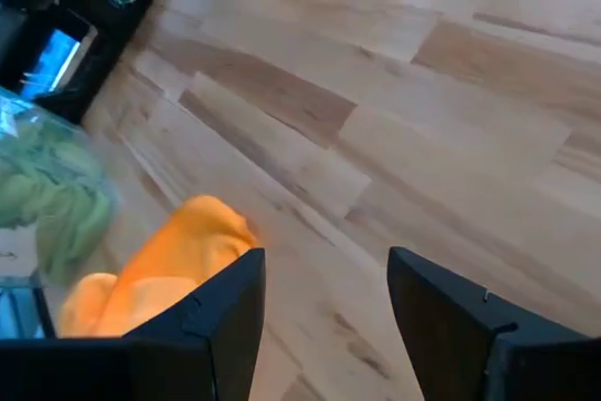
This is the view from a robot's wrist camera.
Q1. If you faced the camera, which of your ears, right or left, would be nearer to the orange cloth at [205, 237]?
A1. Right

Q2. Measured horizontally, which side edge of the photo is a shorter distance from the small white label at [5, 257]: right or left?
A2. Left

